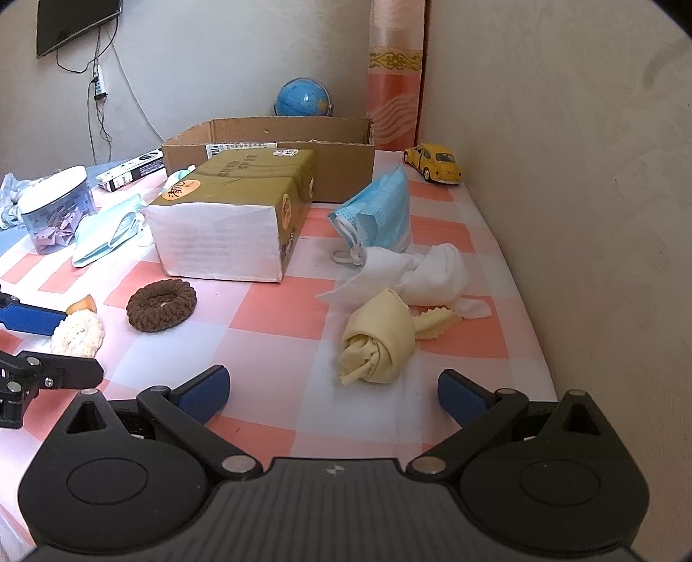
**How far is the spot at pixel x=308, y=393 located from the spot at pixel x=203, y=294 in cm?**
10.6

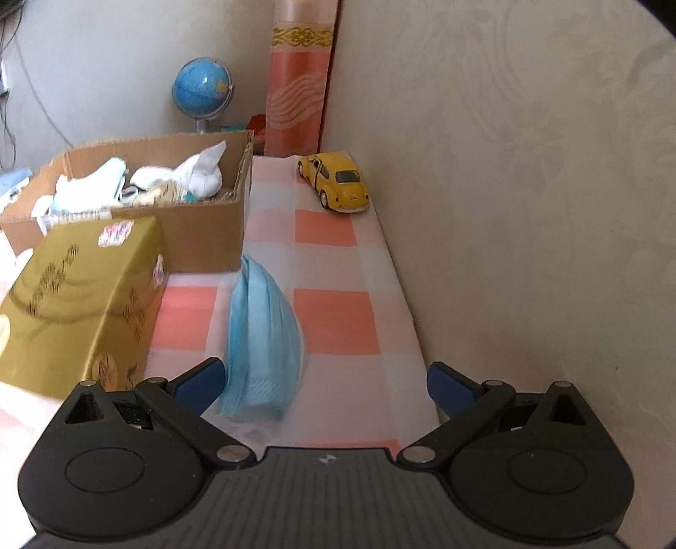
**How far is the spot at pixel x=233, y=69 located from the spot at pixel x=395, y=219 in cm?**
103.9

